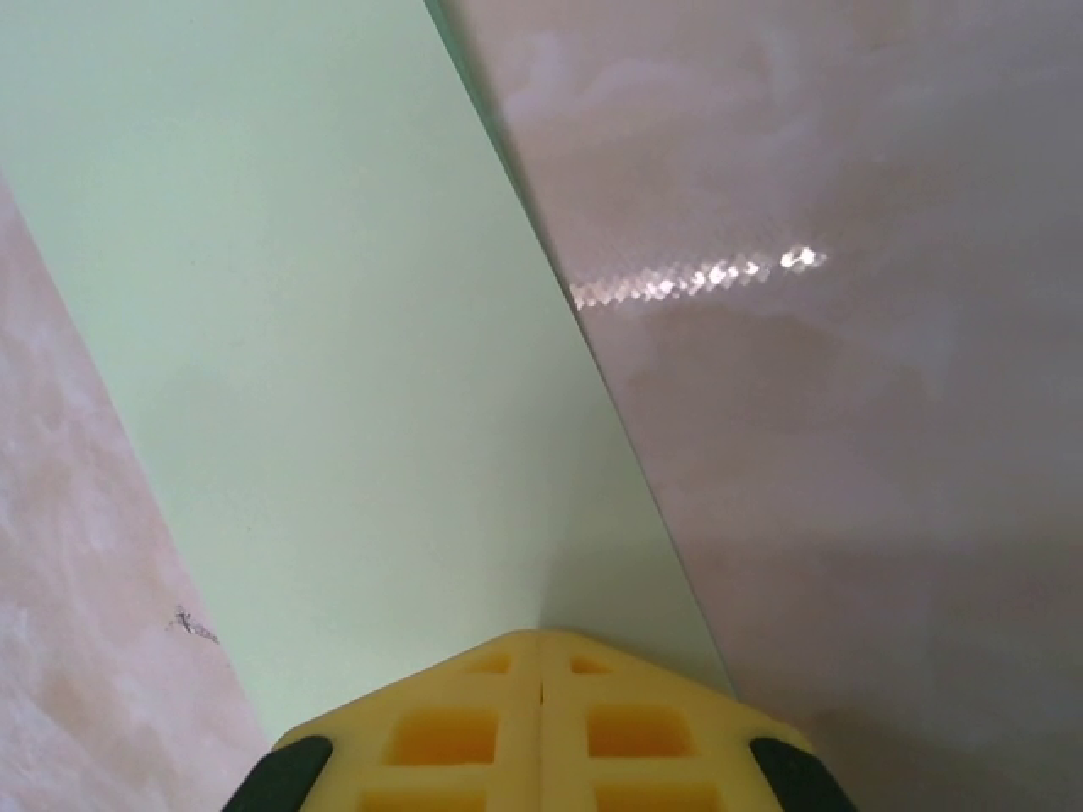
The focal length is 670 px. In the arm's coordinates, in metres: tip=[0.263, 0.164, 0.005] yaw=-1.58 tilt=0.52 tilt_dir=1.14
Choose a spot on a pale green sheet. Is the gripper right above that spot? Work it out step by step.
Pale green sheet: at (264, 193)
Spot straight below the gripper: (548, 662)
Error right in the image ≈ -0.046 m
Error up in the image ≈ 0.065 m
Image right, in the arm's axes = (cos(yaw), sin(yaw)) = (cos(-1.58), sin(-1.58)) = (-0.009, -1.000)
Image up, in the arm's axes = (-sin(yaw), cos(yaw)) = (1.000, -0.009)
Move = error right × image right + error up × image up = -0.046 × (-0.009, -1.000) + 0.065 × (1.000, -0.009) = (0.065, 0.045) m
Goal = tip + move = (0.263, 0.164) + (0.065, 0.045) = (0.328, 0.209) m
Distance to move = √(0.065² + 0.045²) = 0.079 m
Lined up (within 0.02 m)? 0.079 ≥ 0.02, so no
